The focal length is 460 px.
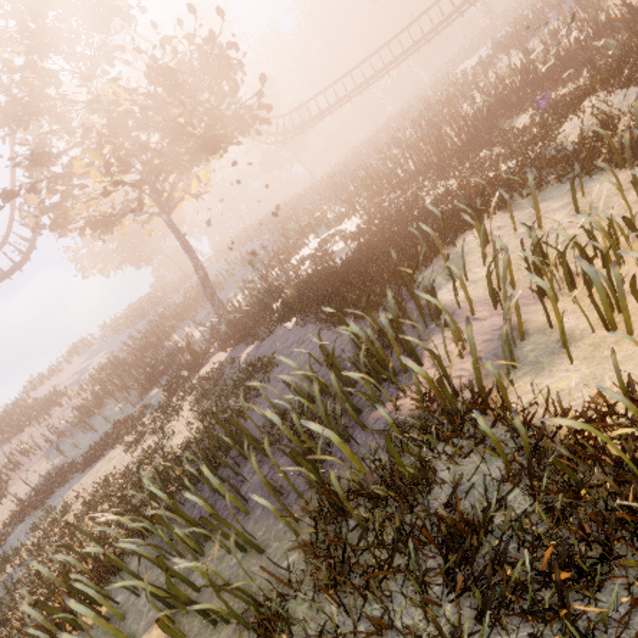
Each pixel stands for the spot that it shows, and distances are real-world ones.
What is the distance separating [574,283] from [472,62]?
47.4m

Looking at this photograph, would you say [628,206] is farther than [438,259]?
No

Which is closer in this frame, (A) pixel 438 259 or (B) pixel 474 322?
(B) pixel 474 322

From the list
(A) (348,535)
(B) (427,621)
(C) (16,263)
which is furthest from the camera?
(C) (16,263)

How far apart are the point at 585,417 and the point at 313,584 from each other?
9.09 feet

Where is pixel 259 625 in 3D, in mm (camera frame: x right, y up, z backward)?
(-543, -2807, -3904)

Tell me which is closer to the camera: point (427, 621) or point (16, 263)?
point (427, 621)

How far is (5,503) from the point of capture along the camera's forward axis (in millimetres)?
21287

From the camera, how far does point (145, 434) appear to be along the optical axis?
1594cm

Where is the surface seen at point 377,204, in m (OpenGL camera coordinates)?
(2.53, 4.77, -20.45)

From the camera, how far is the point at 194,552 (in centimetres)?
648

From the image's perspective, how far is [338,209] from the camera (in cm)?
2695

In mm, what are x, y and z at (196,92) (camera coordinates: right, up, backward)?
(-4842, 8793, -19455)

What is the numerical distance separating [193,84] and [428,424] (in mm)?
17861

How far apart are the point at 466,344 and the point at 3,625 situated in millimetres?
11572

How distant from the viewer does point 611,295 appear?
6.19 m

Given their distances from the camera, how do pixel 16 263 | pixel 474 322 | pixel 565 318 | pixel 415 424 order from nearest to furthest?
pixel 415 424 → pixel 565 318 → pixel 474 322 → pixel 16 263

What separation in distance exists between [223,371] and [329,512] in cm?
1172

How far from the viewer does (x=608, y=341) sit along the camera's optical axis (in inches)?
202

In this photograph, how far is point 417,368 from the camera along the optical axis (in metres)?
5.09

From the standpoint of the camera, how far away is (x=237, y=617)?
4.08 meters

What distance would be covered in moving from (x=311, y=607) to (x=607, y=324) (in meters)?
4.44

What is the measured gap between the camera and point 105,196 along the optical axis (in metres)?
18.3
